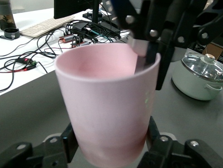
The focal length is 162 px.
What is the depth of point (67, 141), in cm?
12.4
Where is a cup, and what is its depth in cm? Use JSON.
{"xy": [110, 92], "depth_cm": 9.1}
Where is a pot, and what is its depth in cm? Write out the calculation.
Location: (202, 77)
Edge pixels: (187, 95), (213, 57)
Span in the image = √((213 - 187)² + (95 - 57)²) = 46 px
Physical span ≈ 21.3 cm
Depth = focal length × physical span / span in the image = 162 × 21.3 / 46 = 75.0 cm
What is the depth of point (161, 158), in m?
0.09
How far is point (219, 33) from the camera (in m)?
0.13
